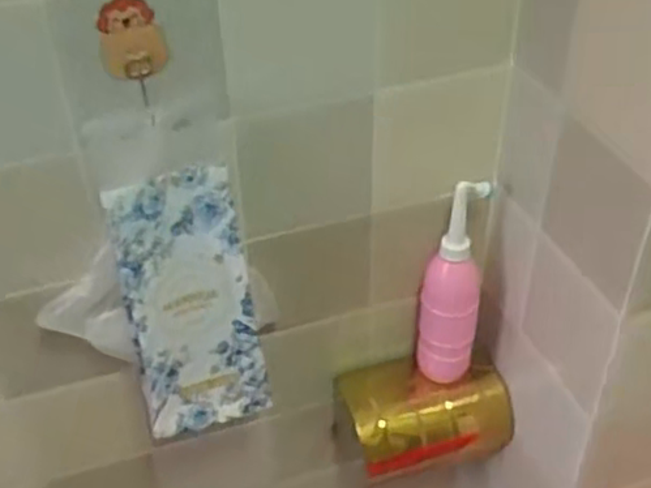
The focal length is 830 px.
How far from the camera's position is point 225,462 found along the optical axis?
1084 mm

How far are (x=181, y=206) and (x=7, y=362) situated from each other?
0.952 ft

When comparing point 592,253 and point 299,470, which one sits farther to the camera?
point 299,470

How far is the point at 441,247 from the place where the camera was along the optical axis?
952 mm

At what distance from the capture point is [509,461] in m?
1.12

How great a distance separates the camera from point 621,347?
0.81 meters

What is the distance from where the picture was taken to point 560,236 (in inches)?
33.82

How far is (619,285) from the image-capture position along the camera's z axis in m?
0.78

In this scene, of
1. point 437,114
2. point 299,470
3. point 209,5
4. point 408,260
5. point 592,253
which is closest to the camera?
point 209,5

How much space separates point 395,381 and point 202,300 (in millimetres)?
370

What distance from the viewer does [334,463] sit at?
1.18 meters

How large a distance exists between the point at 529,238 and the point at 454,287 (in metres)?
0.10

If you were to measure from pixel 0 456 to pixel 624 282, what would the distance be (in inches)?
29.39

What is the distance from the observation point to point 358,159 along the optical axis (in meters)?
0.89

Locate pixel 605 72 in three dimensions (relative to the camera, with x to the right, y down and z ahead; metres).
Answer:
(0.244, -0.149, 0.746)

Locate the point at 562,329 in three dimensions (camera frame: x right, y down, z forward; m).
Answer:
(0.257, 0.093, 0.915)

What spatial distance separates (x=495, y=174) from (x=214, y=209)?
33.1cm

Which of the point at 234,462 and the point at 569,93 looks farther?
the point at 234,462

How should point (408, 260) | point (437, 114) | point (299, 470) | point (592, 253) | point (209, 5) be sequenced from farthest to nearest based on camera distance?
point (299, 470)
point (408, 260)
point (437, 114)
point (592, 253)
point (209, 5)

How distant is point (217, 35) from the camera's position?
745 mm

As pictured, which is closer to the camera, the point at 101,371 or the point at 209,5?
the point at 209,5

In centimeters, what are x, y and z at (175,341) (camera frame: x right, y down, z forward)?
(-15.2, 9.9, 83.5)

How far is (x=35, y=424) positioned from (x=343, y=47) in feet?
1.90
